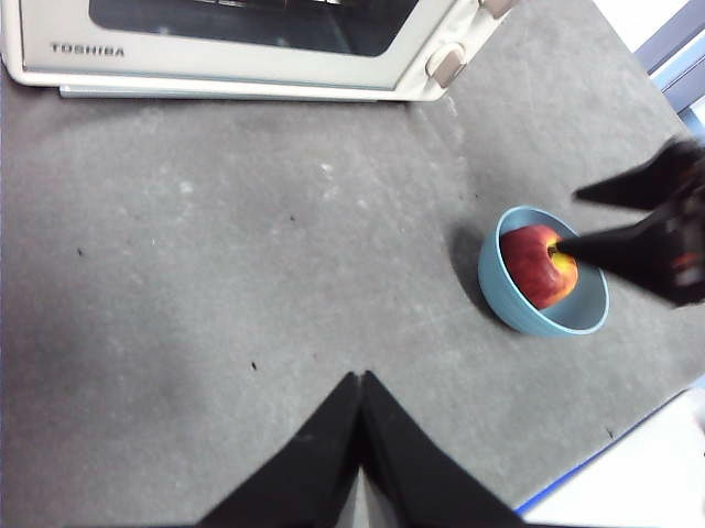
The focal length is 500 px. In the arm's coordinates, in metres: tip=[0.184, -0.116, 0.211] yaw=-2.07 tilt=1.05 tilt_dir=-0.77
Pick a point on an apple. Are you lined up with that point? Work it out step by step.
Apple: at (544, 274)
Where the gripper would land if it went straight down: (206, 520)
Error right in the image ≈ 0.230 m
Error up in the image ≈ 0.188 m
Image right, in the arm's axes = (cos(yaw), sin(yaw)) = (cos(-2.07), sin(-2.07)) = (-0.479, -0.878)
Image up, in the arm's axes = (-sin(yaw), cos(yaw)) = (0.878, -0.479)
Move = error right × image right + error up × image up = 0.230 × (-0.479, -0.878) + 0.188 × (0.878, -0.479) = (0.055, -0.292) m
New position = tip + move = (0.184, -0.116) + (0.055, -0.292) = (0.239, -0.408) m
Distance to move = √(0.055² + (-0.292)²) = 0.297 m
Lined up (within 0.02 m)? 0.297 ≥ 0.02, so no
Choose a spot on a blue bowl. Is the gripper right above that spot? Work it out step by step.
Blue bowl: at (578, 314)
Where the gripper would land if it went straight down: (206, 520)
Error right in the image ≈ 0.290 m
Error up in the image ≈ 0.179 m
Image right, in the arm's axes = (cos(yaw), sin(yaw)) = (cos(-2.07), sin(-2.07)) = (-0.479, -0.878)
Image up, in the arm's axes = (-sin(yaw), cos(yaw)) = (0.878, -0.479)
Move = error right × image right + error up × image up = 0.290 × (-0.479, -0.878) + 0.179 × (0.878, -0.479) = (0.018, -0.340) m
New position = tip + move = (0.184, -0.116) + (0.018, -0.340) = (0.202, -0.456) m
Distance to move = √(0.018² + (-0.340)²) = 0.340 m
Lined up (within 0.02 m)? 0.340 ≥ 0.02, so no
